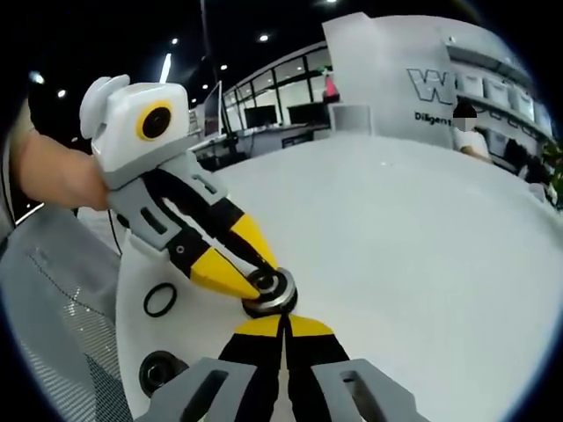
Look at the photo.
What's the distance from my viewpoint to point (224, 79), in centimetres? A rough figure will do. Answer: Maybe 350 centimetres.
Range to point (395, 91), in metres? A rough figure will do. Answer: Roughly 1.55 metres.
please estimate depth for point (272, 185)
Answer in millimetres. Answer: The depth is 368 millimetres.
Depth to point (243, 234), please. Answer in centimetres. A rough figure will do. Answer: Approximately 13 centimetres.
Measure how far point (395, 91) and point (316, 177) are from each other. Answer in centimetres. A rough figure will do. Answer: Roughly 233 centimetres.
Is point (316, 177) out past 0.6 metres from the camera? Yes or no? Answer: no
